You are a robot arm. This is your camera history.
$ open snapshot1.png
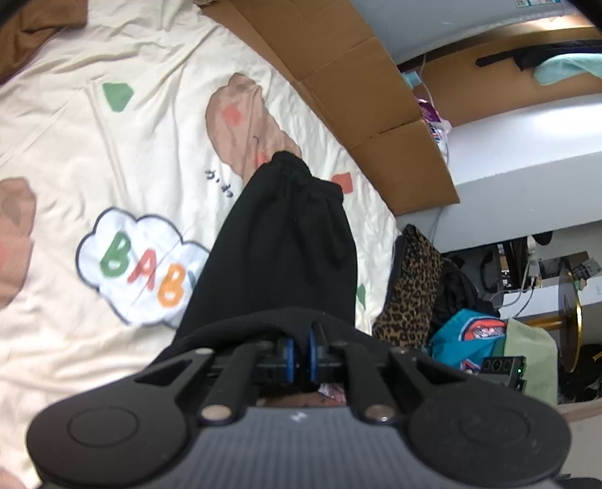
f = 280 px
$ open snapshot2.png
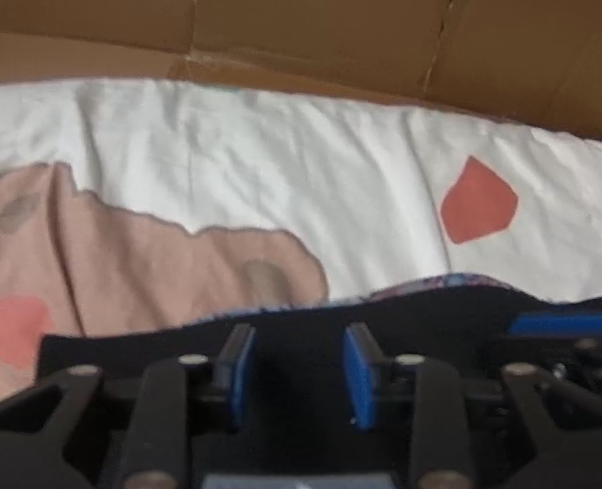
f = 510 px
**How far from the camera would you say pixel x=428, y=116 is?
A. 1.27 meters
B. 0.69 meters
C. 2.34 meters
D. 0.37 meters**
D.

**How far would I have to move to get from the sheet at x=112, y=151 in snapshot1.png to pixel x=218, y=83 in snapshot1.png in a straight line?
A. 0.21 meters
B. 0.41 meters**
A.

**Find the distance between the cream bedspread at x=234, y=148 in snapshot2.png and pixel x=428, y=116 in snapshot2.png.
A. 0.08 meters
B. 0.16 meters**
B.

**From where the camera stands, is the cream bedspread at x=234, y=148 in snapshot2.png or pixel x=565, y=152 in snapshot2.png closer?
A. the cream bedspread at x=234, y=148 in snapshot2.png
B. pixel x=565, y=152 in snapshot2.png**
A.

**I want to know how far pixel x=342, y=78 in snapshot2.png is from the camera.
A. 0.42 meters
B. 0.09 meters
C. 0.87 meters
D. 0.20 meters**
A.

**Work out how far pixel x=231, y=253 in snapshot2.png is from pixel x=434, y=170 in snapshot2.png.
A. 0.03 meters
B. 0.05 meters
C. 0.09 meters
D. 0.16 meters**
D.

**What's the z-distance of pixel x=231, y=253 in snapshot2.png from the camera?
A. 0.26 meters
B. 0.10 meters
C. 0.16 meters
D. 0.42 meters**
A.

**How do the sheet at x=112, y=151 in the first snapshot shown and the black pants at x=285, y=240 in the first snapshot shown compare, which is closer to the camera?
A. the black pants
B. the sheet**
B.

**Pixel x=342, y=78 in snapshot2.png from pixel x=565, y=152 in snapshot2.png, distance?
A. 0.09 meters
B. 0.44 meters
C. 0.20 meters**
C.

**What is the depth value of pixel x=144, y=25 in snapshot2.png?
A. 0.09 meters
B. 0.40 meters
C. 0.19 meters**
B.

